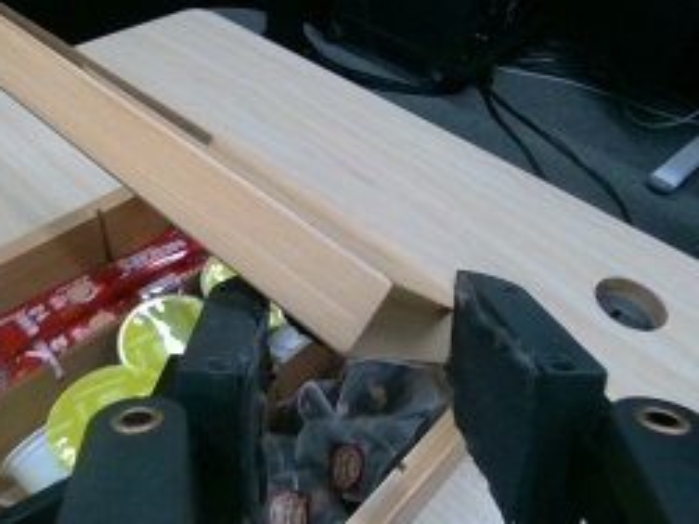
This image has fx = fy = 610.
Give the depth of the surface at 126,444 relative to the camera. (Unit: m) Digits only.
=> 0.059
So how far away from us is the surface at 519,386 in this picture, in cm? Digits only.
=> 7.2
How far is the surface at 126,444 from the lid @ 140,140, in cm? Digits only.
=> 4.9
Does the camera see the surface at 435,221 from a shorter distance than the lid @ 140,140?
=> no
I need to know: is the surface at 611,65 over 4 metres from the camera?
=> no
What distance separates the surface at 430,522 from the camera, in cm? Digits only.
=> 30.4
